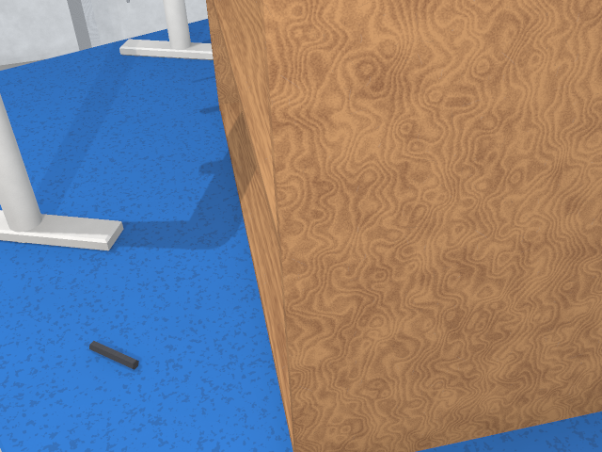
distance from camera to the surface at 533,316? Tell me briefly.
Around 34.5 cm.
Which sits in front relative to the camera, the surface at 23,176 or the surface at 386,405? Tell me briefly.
Closer: the surface at 386,405
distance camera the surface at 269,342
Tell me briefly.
That's 47.4 cm.
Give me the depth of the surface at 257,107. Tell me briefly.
39.3 cm, roughly.
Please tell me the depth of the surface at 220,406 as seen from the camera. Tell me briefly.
The depth is 43.1 cm.
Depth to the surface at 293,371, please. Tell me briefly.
About 33.3 cm.
